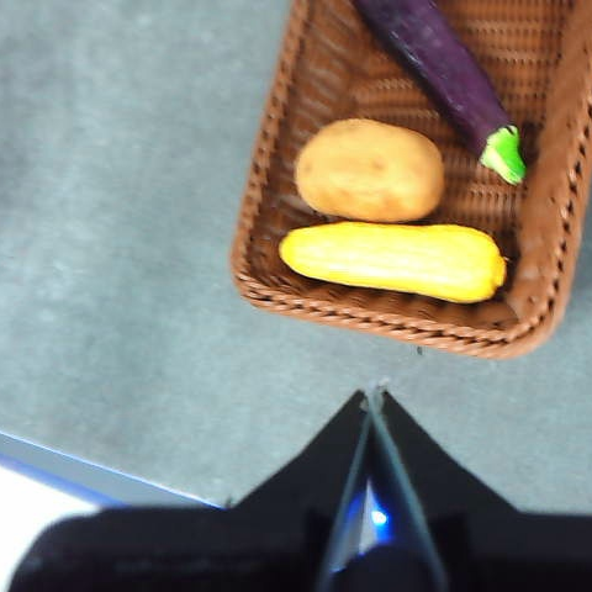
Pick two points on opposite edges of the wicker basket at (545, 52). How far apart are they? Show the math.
Actual size ≈ 19.2 cm
Opposite edges: (262, 122), (589, 186)
Apparent size = √((589 - 262)² + (186 - 122)²) = 333 px
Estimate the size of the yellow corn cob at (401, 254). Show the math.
Actual size ≈ 12.9 cm
Opposite edges: (286, 236), (505, 271)
Apparent size = √((505 - 286)² + (271 - 236)²) = 222 px
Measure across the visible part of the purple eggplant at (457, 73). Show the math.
Actual size ≈ 3.3 cm
Opposite edges: (429, 97), (474, 59)
Apparent size = √((474 - 429)² + (97 - 59)²) = 59 px
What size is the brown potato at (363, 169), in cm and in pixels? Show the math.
Actual size ≈ 8.6 cm
Opposite edges: (298, 160), (443, 181)
Apparent size = √((443 - 298)² + (181 - 160)²) = 147 px
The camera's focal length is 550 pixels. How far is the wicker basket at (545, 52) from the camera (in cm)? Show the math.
Depth = focal length × actual size / apparent size = 550 × 19.2 / 333 = 31.7 cm
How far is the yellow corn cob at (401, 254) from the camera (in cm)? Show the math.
Depth = focal length × actual size / apparent size = 550 × 12.9 / 222 = 32.0 cm
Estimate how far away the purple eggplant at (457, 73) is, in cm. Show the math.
Depth = focal length × actual size / apparent size = 550 × 3.3 / 59 = 30.8 cm
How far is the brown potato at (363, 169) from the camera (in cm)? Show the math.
Depth = focal length × actual size / apparent size = 550 × 8.6 / 147 = 32.2 cm
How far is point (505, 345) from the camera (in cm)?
27.4
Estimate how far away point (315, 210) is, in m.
0.362
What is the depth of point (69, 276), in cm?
43.9
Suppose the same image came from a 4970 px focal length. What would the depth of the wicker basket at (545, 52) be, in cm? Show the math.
Depth = focal length × actual size / apparent size = 4970 × 19.2 / 333 = 286.6 cm
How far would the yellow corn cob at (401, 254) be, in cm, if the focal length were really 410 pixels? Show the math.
Depth = focal length × actual size / apparent size = 410 × 12.9 / 222 = 23.8 cm
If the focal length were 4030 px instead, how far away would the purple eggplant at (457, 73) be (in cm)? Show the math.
Depth = focal length × actual size / apparent size = 4030 × 3.3 / 59 = 225.4 cm
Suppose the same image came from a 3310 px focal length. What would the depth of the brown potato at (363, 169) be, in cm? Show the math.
Depth = focal length × actual size / apparent size = 3310 × 8.6 / 147 = 193.6 cm
